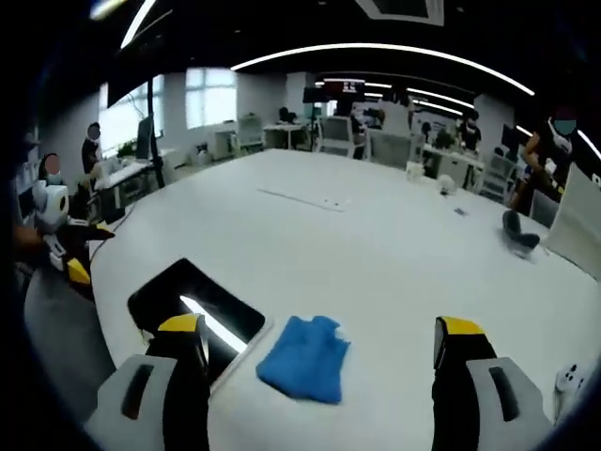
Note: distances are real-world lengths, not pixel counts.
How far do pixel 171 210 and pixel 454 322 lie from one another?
678mm

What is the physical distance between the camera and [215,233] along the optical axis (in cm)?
41.1

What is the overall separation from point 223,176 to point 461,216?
93.9 cm

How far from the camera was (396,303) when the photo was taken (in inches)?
10.52

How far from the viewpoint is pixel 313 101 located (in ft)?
10.823

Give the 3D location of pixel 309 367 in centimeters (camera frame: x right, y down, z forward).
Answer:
(-0.3, 14.7, 17.2)

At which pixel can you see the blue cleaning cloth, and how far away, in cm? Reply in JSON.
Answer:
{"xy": [305, 360], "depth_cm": 18.1}

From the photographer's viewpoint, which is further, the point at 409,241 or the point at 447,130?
the point at 447,130

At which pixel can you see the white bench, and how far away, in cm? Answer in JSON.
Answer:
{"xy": [376, 254], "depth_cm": 37.0}

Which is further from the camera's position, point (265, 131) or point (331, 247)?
point (265, 131)

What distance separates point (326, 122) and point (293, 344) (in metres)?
2.393

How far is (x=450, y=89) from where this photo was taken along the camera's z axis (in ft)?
11.074

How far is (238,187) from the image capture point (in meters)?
0.655

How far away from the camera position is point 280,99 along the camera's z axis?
582.1 cm

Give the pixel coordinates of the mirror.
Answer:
(192, 305)

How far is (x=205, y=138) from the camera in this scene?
4381 mm

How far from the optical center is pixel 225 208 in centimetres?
51.9

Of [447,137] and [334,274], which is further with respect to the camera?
[447,137]

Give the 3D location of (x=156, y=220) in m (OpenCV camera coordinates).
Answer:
(-0.465, -0.027, 0.454)

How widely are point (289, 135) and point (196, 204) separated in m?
3.662
